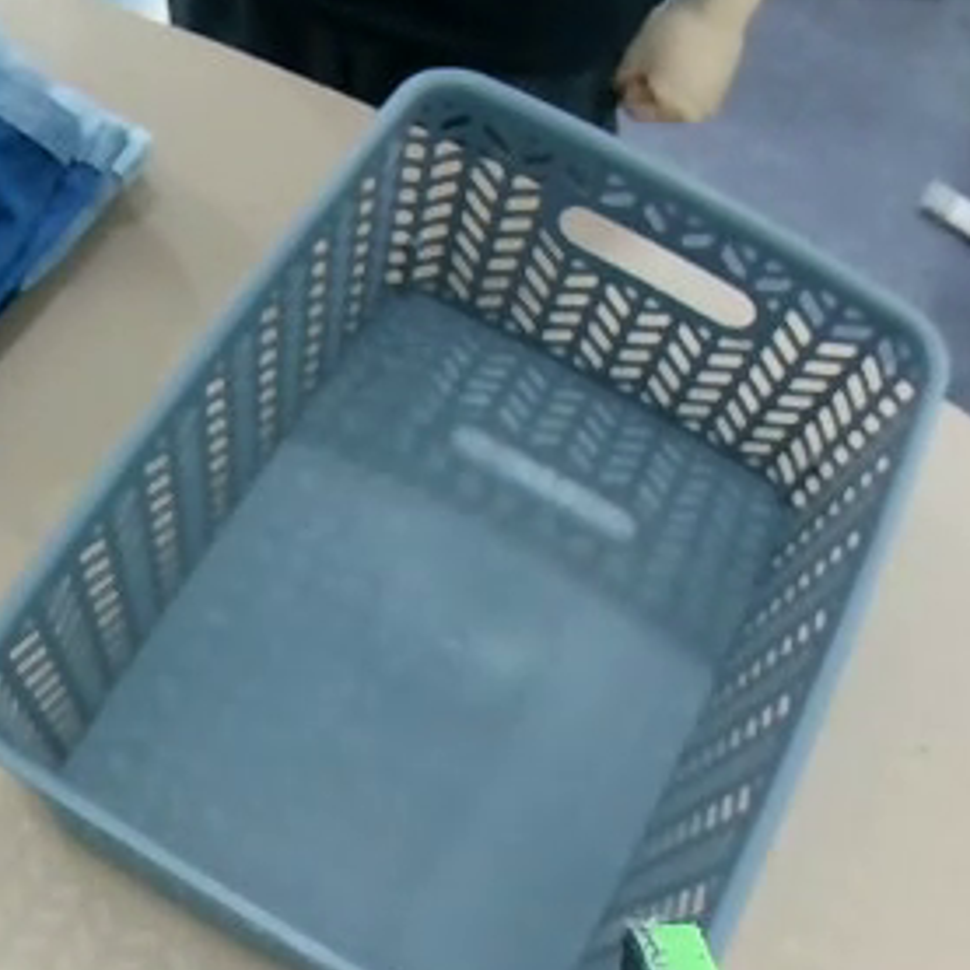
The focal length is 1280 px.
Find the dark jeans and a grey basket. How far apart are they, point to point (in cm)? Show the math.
Dark jeans: at (306, 40), depth ≈ 75.5 cm
Grey basket: at (432, 646), depth ≈ 49.1 cm
Difference across the image ≈ 39.5 cm
Depth difference = 75.5 - 49.1 = 26.4 cm
Distance = √(difference across the image² + depth difference²) = √(39.5² + 26.4²) = 47.5 cm
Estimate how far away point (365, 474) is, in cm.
51.5
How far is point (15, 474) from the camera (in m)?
0.51
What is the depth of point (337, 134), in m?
0.59
